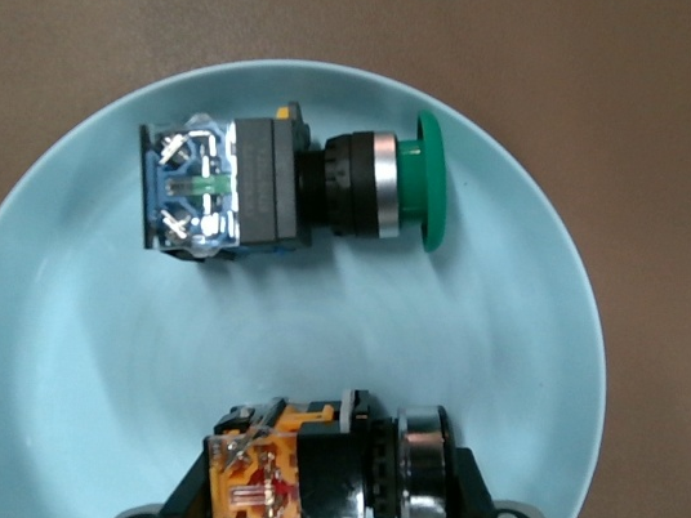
The similar green-and-blue switch at pixel (x=282, y=188) lies at roughly 0.127 m from the camera.
The range from the camera to the spot at (x=337, y=35) is 0.159 m.
In this image, the depth of the spot at (x=485, y=517) is roughly 0.110 m.
